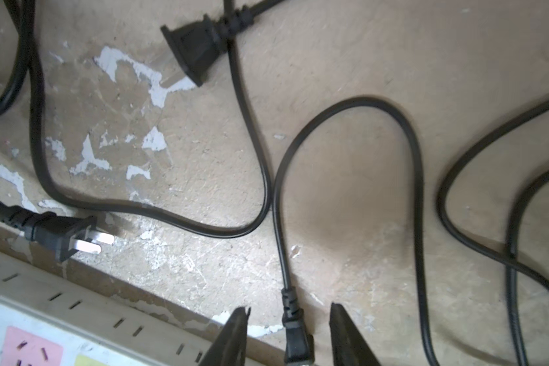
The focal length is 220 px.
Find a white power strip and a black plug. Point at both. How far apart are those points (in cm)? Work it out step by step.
White power strip: at (57, 338), depth ≈ 12.7 cm
Black plug: at (197, 43), depth ≈ 11.5 cm
Gap across the image ≈ 17.3 cm
Depth gap = 12.7 - 11.5 = 1.2 cm
Distance = √(gap across the image² + depth gap²) = √(17.3² + 1.2²) = 17.3 cm
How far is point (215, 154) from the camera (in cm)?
13.9
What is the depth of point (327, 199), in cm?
14.2
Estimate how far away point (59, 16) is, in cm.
12.9
